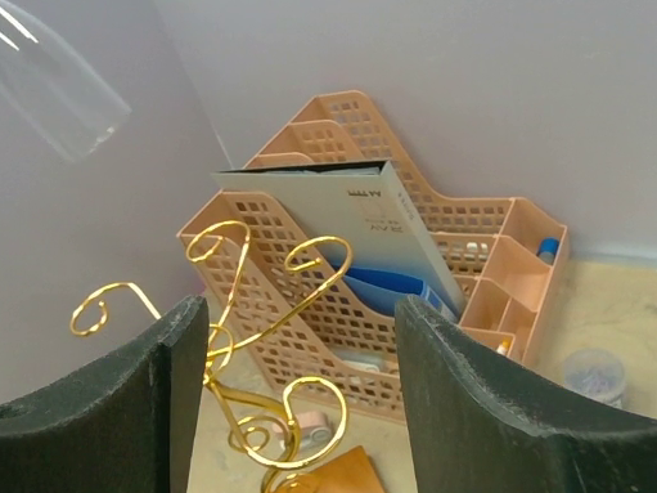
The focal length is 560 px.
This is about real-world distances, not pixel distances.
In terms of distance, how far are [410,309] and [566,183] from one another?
0.673m

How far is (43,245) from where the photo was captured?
2.667 feet

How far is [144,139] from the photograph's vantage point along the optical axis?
0.934m

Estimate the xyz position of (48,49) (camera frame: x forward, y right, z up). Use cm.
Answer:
(33.8, -17.4, 12.2)

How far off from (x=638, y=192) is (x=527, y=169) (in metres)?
0.132

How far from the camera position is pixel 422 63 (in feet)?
2.385

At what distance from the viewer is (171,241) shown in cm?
99.6

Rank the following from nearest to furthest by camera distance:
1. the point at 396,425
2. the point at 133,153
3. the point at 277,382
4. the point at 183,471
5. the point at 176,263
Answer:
1. the point at 183,471
2. the point at 396,425
3. the point at 277,382
4. the point at 133,153
5. the point at 176,263

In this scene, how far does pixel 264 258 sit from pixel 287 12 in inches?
13.96

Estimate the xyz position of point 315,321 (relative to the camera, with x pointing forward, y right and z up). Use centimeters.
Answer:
(74.5, -1.8, -9.9)

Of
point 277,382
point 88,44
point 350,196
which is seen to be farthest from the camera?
point 88,44

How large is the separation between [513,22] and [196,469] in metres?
0.656

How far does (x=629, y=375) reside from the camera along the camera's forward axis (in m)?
0.606

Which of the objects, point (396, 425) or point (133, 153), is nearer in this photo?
point (396, 425)

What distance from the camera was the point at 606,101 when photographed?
0.636 metres

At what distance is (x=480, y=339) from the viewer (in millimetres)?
608

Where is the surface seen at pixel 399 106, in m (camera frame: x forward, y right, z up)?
(0.788, 0.098, 0.196)

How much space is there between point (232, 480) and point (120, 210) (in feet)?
1.563

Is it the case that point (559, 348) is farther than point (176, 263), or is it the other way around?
point (176, 263)

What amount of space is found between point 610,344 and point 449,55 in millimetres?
392

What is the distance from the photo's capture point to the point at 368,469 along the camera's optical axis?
1.965 ft

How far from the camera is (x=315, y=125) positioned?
2.439ft

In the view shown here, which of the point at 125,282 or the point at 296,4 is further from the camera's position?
the point at 125,282
